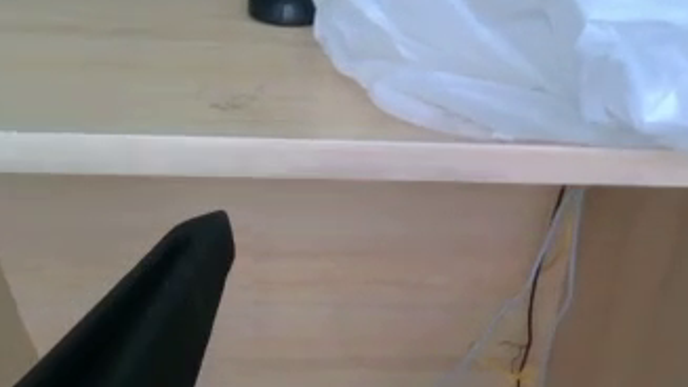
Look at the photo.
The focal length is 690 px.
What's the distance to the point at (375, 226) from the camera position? 86.5 centimetres
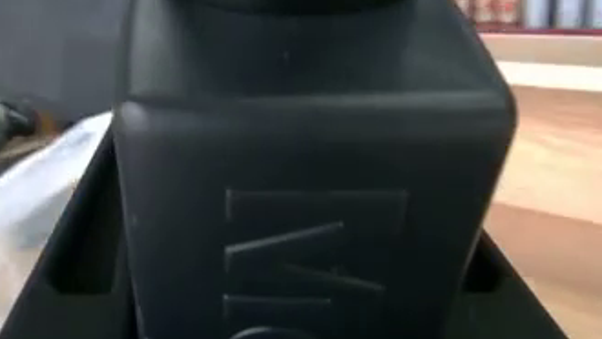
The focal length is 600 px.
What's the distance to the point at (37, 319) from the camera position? 7.3 centimetres
